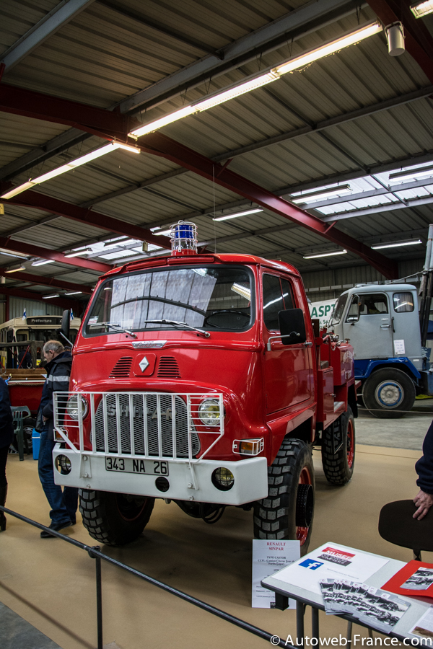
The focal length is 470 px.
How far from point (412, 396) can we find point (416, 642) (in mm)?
9876

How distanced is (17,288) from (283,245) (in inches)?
633

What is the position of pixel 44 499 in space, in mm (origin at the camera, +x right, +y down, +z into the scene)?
(-1966, 1999, 5344)

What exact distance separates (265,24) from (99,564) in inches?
273

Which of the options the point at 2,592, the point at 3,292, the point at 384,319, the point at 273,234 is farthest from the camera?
the point at 3,292

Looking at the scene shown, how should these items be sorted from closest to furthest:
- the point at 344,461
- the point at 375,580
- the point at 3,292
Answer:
the point at 375,580, the point at 344,461, the point at 3,292

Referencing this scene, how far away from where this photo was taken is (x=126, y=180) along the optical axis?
39.2 ft

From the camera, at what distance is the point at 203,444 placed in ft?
9.45

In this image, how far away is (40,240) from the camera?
17500 mm

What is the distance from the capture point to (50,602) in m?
3.11

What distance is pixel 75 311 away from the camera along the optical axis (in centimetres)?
2916

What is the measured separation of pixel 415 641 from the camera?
1.34 metres

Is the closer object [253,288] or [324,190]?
[253,288]

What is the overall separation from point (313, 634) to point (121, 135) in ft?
28.2

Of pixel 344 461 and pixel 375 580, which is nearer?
pixel 375 580

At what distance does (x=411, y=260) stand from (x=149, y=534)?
17541 millimetres

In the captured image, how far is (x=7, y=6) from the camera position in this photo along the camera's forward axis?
19.6ft

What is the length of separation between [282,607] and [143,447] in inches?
52.8

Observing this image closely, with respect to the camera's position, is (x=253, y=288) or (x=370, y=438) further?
(x=370, y=438)

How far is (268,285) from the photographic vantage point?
359 centimetres

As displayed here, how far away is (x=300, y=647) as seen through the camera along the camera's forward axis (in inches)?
67.1

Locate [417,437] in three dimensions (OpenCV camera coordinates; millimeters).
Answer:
(3618, 2033, 8422)

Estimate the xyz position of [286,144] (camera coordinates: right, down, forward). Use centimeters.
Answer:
(150, -388, 1008)
